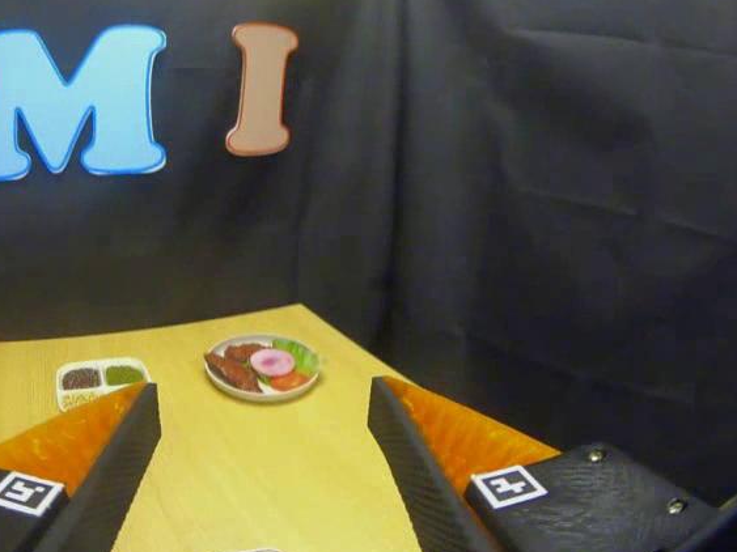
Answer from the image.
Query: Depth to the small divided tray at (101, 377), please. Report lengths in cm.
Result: 60.8cm
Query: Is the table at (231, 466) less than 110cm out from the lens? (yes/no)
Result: Yes
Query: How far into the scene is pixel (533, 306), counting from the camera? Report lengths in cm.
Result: 90.3cm
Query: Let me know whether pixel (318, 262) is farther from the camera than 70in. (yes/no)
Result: No
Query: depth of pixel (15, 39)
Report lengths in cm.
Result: 42.2cm
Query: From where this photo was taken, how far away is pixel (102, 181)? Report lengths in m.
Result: 0.639m
